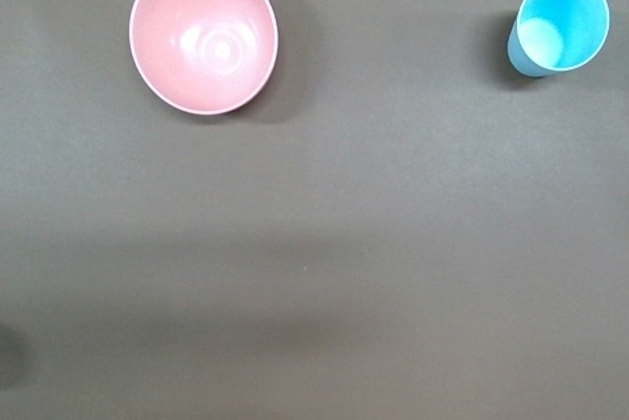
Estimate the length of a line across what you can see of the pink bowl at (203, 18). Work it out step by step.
Actual size ≈ 13.3 cm
Opposite edges: (129, 35), (277, 35)
Size in pixels = 277 − 129 = 148 px
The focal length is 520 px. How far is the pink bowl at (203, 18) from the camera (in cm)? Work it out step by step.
Depth = focal length × actual size ÷ size in pixels = 520 × 13.3 ÷ 148 = 46.7 cm
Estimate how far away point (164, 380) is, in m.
0.57
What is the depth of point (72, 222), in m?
0.54
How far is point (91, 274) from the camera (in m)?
0.55
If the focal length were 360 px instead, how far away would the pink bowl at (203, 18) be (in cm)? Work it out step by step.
Depth = focal length × actual size ÷ size in pixels = 360 × 13.3 ÷ 148 = 32.4 cm
